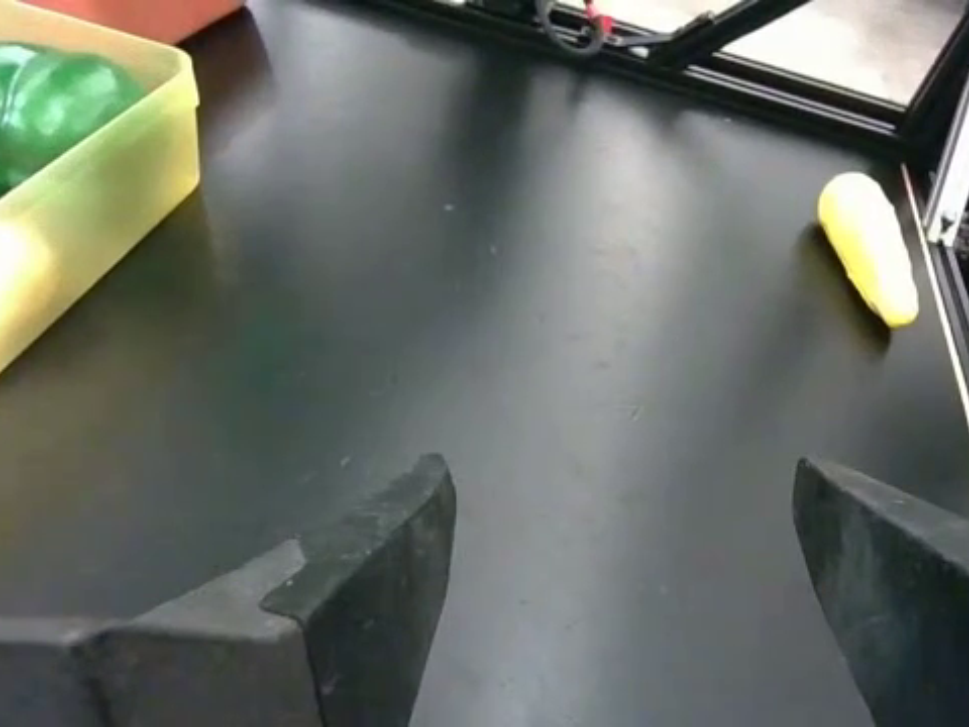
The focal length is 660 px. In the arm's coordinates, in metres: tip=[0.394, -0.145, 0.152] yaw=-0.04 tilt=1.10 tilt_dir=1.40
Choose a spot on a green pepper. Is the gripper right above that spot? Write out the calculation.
Green pepper: at (31, 97)
Spot straight below the gripper: (492, 723)
Gap right in the picture ≈ -0.223 m
Gap up in the picture ≈ 0.210 m
Picture right, in the arm's axes = (cos(yaw), sin(yaw)) = (cos(-0.04), sin(-0.04)) = (0.999, -0.040)
Picture up, in the arm's axes = (-sin(yaw), cos(yaw)) = (0.040, 0.999)
Move = gap right * picture right + gap up * picture up = -0.223 * (0.999, -0.040) + 0.210 * (0.040, 0.999) = (-0.214, 0.219) m
New position = tip + move = (0.394, -0.145) + (-0.214, 0.219) = (0.180, 0.074) m
Distance to move = sqrt((-0.214)^2 + 0.219^2) = 0.306 m
Lined up (within 0.02 m)? 0.306 >= 0.02, so no
